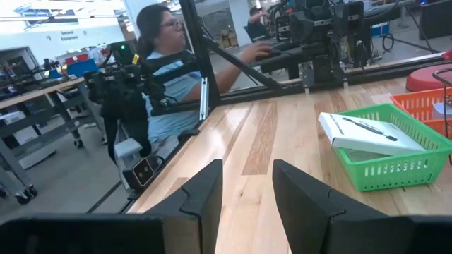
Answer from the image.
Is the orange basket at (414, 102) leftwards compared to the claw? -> No.
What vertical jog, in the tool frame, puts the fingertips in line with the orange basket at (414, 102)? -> Down by 4.1 centimeters.
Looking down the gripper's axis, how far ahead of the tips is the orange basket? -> 29.1 centimeters.
